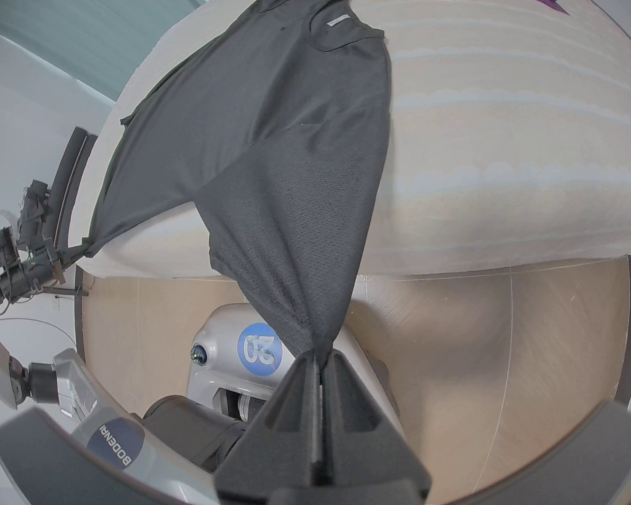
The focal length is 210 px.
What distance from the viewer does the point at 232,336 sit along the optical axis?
37.1 centimetres

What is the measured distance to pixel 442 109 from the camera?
0.434ft

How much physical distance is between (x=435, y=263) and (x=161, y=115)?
1.678 ft

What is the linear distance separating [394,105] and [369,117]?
32mm

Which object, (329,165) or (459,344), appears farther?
(459,344)

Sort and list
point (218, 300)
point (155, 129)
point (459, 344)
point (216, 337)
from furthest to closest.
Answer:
point (218, 300) > point (459, 344) > point (216, 337) > point (155, 129)

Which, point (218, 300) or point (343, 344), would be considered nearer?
point (343, 344)

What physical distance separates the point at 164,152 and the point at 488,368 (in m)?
0.817

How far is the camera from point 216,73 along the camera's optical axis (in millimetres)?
244

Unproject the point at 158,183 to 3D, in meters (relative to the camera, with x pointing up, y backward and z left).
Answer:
(0.094, -0.233, 0.216)

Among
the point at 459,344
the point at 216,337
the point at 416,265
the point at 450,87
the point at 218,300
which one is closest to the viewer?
the point at 450,87

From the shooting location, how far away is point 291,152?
0.490 ft

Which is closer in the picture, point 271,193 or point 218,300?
point 271,193

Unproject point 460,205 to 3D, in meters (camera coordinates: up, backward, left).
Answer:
(0.035, -0.136, -0.111)

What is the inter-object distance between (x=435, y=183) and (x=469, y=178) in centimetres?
2.8

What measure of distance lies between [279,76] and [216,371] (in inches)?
19.95

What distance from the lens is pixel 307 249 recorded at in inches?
4.83

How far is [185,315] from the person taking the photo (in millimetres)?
768

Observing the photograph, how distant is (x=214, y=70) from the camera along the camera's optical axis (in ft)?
0.824

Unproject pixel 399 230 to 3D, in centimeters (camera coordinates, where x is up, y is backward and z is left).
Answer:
(1.8, -16.3, -7.0)

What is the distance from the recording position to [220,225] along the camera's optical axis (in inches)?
6.39

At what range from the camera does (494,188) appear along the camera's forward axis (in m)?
0.122

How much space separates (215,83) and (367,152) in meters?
0.285
